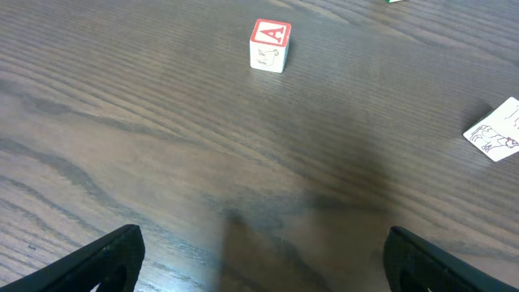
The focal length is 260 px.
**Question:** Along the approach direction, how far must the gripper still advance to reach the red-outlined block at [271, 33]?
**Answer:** 169 mm

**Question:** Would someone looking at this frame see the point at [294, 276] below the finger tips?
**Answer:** Yes

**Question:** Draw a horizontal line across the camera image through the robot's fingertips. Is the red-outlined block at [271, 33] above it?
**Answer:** Yes

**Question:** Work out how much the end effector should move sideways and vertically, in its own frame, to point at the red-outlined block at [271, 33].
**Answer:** Right 8 mm, up 60 mm

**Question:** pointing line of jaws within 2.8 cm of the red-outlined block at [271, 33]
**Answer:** No

